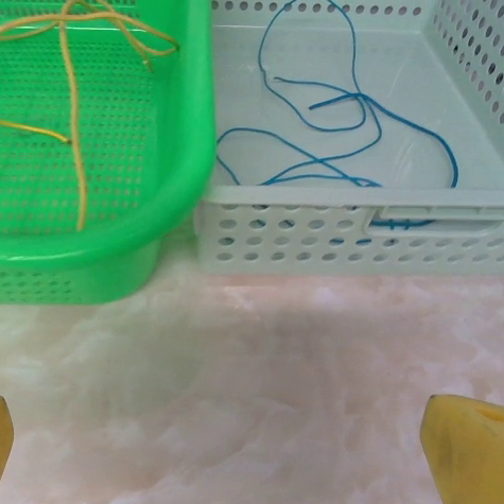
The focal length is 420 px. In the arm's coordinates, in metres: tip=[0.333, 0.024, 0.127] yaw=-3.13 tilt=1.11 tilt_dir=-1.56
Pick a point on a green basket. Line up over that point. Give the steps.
Green basket: pixel (148, 124)
Where the gripper would land: (214, 497)
Offset right in the image ≈ -0.052 m
Offset up in the image ≈ 0.255 m
Image right, in the arm's axes = (cos(yaw), sin(yaw)) = (cos(-3.13), sin(-3.13)) = (-1.000, -0.012)
Image up, in the arm's axes = (-sin(yaw), cos(yaw)) = (0.012, -1.000)
Move = offset right × image right + offset up × image up = -0.052 × (-1.000, -0.012) + 0.255 × (0.012, -1.000) = (0.055, -0.254) m
New position = tip + move = (0.333, 0.024) + (0.055, -0.254) = (0.388, -0.230) m
Length of the move = √(0.055² + (-0.254)²) = 0.260 m
Already lined up (within 0.02 m)? 0.260 ≥ 0.02, so no
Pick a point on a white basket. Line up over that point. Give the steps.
White basket: pixel (464, 68)
Where the gripper would land: (214, 497)
Offset right in the image ≈ 0.224 m
Offset up in the image ≈ 0.331 m
Image right, in the arm's axes = (cos(yaw), sin(yaw)) = (cos(-3.13), sin(-3.13)) = (-1.000, -0.012)
Image up, in the arm's axes = (-sin(yaw), cos(yaw)) = (0.012, -1.000)
Move = offset right × image right + offset up × image up = 0.224 × (-1.000, -0.012) + 0.331 × (0.012, -1.000) = (-0.220, -0.334) m
New position = tip + move = (0.333, 0.024) + (-0.220, -0.334) = (0.113, -0.310) m
Length of the move = √((-0.220)² + (-0.334)²) = 0.400 m
Already lined up (within 0.02 m)? 0.400 ≥ 0.02, so no
